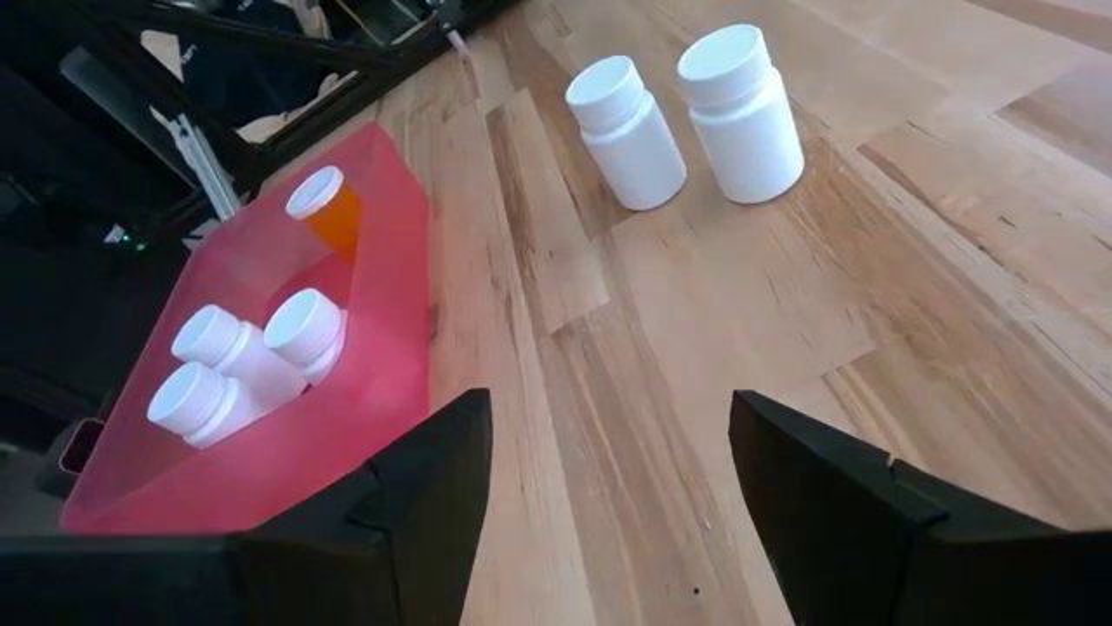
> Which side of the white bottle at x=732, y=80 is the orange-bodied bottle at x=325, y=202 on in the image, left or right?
Left.
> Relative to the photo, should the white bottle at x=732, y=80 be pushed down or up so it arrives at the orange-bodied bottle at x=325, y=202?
Down.
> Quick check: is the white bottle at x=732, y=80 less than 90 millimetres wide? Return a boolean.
True
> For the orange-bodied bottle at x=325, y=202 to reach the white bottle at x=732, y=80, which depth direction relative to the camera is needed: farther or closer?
Closer.
